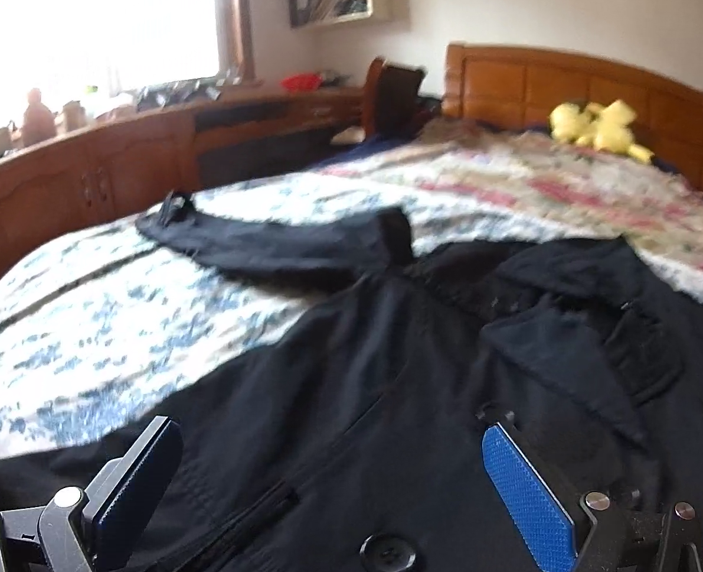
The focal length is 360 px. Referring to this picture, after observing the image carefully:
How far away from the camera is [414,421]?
18.3 cm

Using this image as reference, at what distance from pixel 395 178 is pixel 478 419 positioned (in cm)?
67.8

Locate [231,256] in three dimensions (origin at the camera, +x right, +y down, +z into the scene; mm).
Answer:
(-134, -34, 392)

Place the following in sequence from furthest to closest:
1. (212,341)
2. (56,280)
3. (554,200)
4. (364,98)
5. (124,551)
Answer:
(364,98), (554,200), (56,280), (212,341), (124,551)

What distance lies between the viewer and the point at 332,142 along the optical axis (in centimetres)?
159.9

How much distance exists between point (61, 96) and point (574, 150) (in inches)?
76.06

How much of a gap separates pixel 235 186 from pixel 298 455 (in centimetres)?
72.2

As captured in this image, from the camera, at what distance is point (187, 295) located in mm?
346

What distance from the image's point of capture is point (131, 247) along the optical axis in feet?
1.583

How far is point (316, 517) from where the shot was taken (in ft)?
0.439

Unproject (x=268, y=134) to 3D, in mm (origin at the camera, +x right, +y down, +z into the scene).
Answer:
(-335, -637, 1399)

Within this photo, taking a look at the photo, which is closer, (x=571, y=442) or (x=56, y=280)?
(x=571, y=442)

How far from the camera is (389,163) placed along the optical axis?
0.943 m

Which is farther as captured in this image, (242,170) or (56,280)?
(242,170)

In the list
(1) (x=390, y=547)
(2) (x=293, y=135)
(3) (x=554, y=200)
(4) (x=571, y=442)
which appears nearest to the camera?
(1) (x=390, y=547)

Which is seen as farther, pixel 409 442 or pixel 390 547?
pixel 409 442

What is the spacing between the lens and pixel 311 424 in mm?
183

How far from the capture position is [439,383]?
0.680 ft

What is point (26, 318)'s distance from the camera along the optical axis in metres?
0.294

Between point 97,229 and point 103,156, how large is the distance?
0.488 metres

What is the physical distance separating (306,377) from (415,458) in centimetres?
8.4

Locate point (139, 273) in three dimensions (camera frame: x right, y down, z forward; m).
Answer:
(-0.265, -0.020, 0.401)

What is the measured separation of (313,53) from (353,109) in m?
0.592
